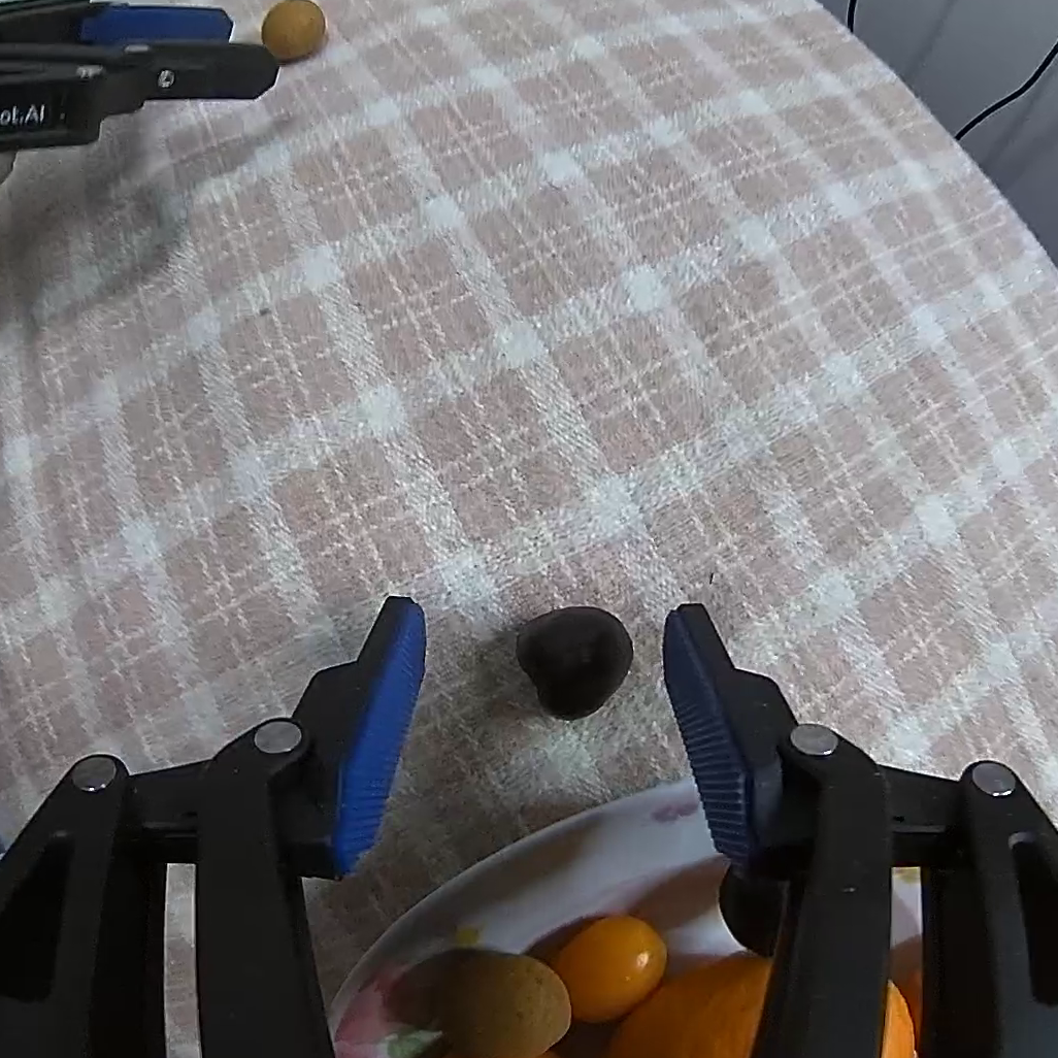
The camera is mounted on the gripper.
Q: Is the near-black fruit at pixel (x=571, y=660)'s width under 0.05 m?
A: yes
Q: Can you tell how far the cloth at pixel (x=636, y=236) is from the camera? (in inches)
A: around 6.9 in
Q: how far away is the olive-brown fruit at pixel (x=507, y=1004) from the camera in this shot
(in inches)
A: around 3.4 in
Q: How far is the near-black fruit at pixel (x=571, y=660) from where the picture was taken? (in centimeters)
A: around 12.8 cm
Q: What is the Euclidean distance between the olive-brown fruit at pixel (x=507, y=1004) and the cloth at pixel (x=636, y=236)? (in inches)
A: around 7.5 in
